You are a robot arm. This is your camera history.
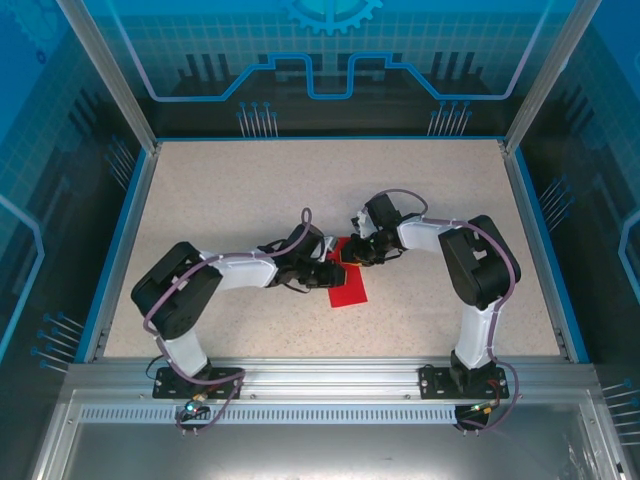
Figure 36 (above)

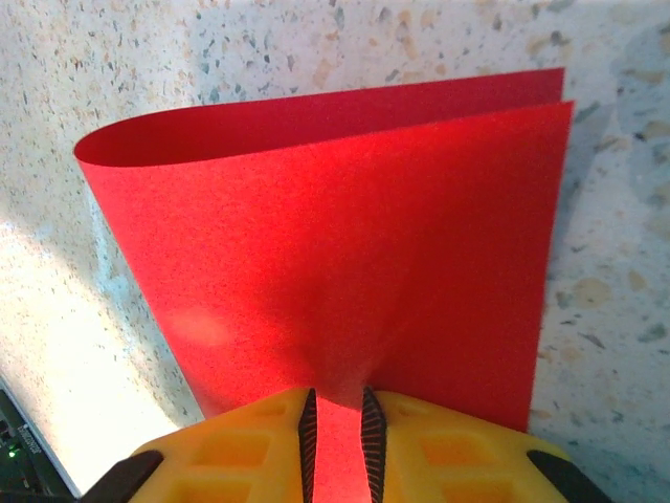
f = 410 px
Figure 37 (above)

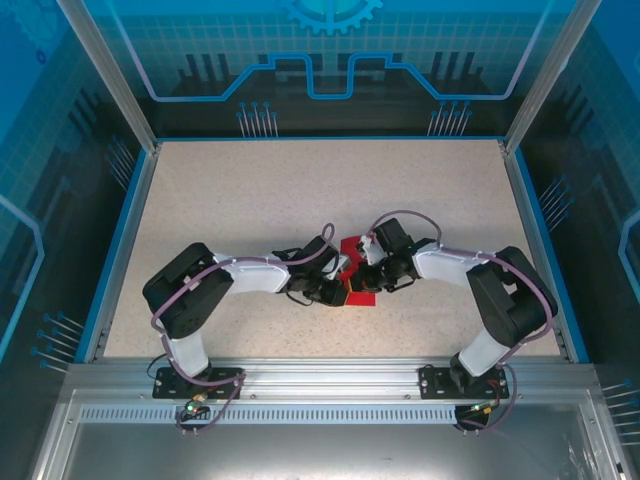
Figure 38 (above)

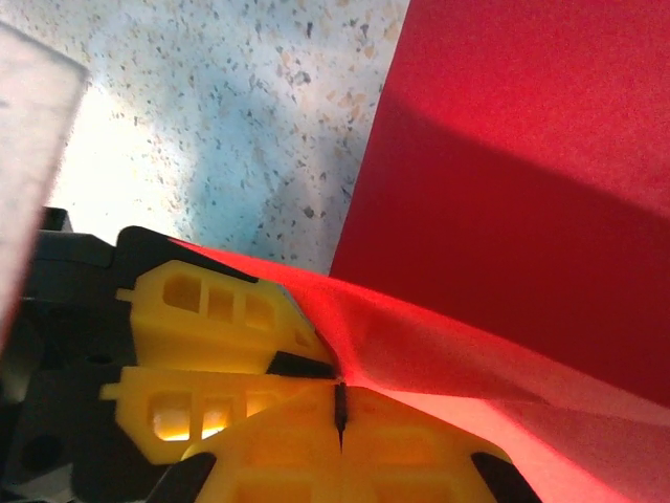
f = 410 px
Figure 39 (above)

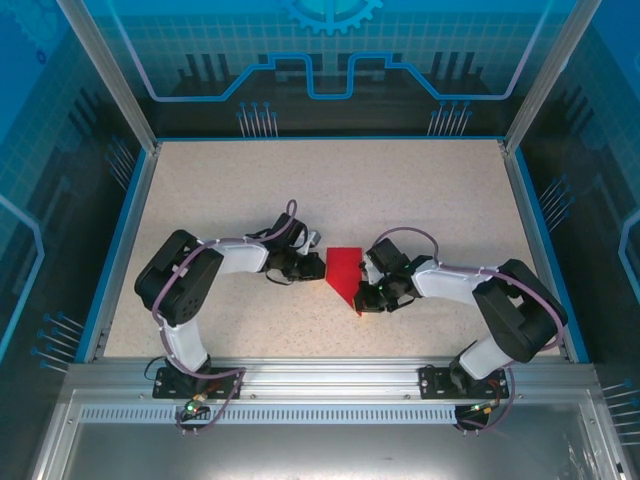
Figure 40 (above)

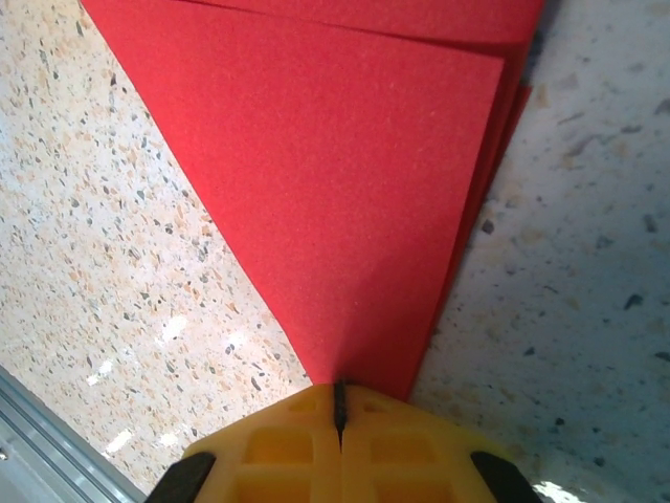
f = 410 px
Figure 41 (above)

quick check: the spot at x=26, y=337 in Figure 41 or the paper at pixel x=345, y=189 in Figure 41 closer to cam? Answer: The paper at pixel x=345, y=189 in Figure 41
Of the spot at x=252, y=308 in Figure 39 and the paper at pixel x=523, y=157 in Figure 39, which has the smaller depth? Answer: The paper at pixel x=523, y=157 in Figure 39
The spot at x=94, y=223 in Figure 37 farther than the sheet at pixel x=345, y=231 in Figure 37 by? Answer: Approximately 0.090 meters
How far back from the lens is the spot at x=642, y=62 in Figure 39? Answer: Approximately 0.065 meters
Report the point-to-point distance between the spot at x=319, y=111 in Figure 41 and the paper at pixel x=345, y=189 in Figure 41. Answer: Approximately 0.014 meters
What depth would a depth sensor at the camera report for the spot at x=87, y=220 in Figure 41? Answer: Approximately 0.129 meters
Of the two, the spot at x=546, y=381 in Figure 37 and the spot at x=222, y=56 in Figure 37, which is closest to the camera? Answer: The spot at x=546, y=381 in Figure 37
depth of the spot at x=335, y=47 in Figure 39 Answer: Approximately 0.102 meters
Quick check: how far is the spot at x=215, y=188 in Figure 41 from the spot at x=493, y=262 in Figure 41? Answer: Approximately 0.061 meters
